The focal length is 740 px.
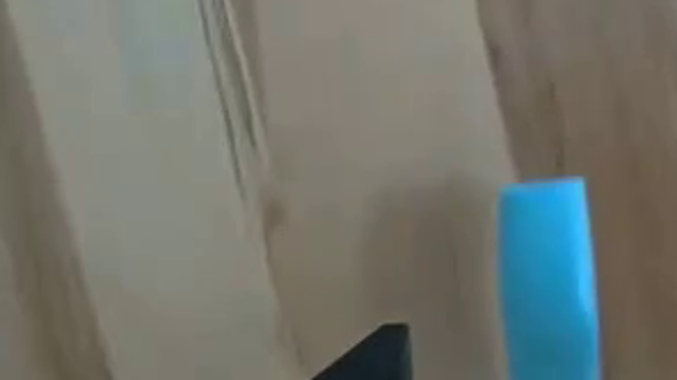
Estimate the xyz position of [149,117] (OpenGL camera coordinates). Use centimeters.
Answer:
(-3.4, 1.3, -15.0)

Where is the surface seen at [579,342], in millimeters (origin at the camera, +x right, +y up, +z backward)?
(37, -24, -110)

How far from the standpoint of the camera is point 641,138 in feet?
0.398

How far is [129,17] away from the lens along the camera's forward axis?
0.151m

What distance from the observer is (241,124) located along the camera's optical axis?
0.145m

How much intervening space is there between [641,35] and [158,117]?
9.0 centimetres

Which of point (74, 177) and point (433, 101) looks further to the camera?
point (74, 177)

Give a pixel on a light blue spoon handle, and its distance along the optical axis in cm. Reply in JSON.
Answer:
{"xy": [550, 278], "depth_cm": 11.0}

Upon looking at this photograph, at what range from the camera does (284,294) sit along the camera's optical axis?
144mm

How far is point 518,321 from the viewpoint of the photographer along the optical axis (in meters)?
0.112

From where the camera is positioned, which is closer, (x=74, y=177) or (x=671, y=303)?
(x=671, y=303)

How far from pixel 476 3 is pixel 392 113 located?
2.4 cm

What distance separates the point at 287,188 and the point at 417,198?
0.97 inches

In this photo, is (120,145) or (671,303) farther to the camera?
(120,145)

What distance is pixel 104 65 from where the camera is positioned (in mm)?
153

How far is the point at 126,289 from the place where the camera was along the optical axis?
0.154 meters

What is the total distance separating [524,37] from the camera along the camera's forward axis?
0.417 ft
